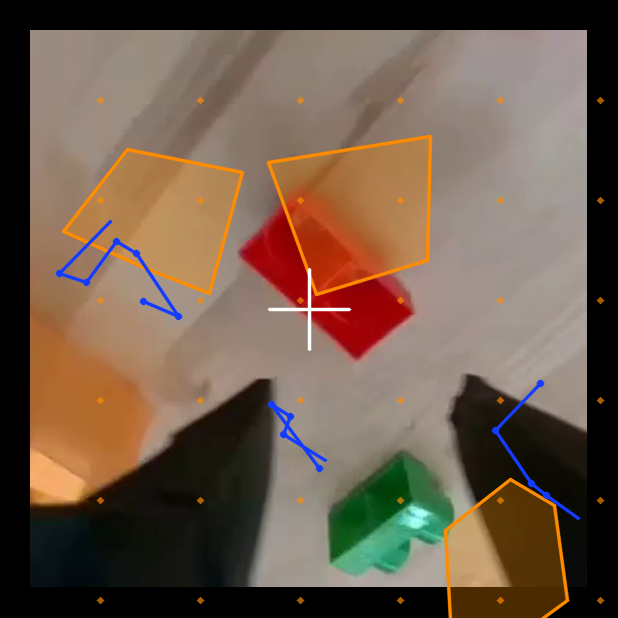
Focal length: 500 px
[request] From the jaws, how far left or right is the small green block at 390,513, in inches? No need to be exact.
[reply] Right by 1 inch.
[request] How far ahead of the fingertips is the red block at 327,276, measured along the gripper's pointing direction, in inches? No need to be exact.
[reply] 3 inches.
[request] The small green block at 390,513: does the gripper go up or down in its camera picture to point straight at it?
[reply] Down.
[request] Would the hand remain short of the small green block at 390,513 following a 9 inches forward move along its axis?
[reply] No.
